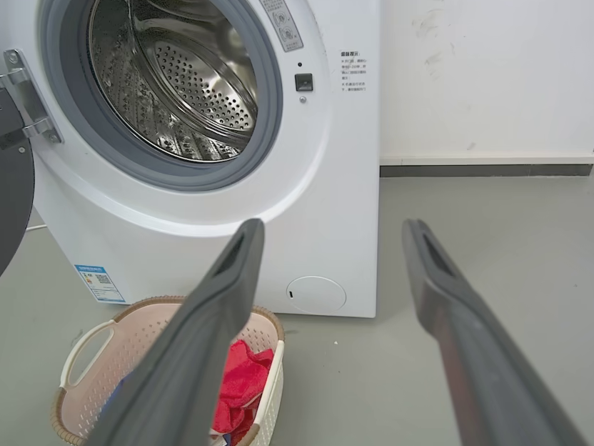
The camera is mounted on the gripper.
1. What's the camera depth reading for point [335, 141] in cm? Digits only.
46.6
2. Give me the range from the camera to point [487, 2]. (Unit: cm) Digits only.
80.1
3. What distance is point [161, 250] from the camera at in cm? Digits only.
66.4
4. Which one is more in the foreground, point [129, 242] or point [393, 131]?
point [129, 242]
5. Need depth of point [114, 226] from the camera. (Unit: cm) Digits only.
64.8
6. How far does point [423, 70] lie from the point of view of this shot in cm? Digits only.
92.3
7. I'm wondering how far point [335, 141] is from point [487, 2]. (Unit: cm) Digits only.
68.8
